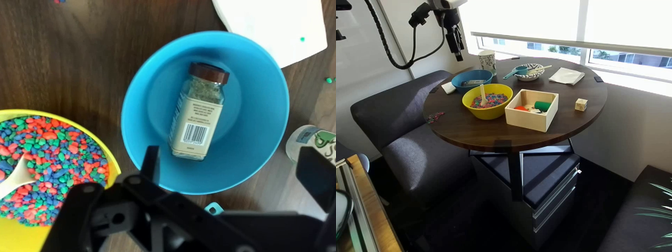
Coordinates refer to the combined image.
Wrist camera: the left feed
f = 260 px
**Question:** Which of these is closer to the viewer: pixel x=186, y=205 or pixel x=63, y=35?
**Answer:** Pixel x=186, y=205 is the nearer one.

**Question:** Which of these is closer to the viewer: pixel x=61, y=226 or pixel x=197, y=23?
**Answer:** Pixel x=61, y=226 is the nearer one.

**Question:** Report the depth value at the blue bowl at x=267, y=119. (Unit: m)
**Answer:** The depth is 0.290 m.

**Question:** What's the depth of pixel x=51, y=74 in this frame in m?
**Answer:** Depth: 0.284 m.

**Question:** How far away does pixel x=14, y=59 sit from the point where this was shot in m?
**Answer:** That's 0.274 m.

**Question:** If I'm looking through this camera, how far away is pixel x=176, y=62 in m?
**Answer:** Approximately 0.291 m.

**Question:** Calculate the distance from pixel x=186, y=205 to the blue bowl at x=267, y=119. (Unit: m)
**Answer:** 0.230 m or so.

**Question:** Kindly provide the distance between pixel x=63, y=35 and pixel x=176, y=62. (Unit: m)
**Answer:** Around 0.121 m.

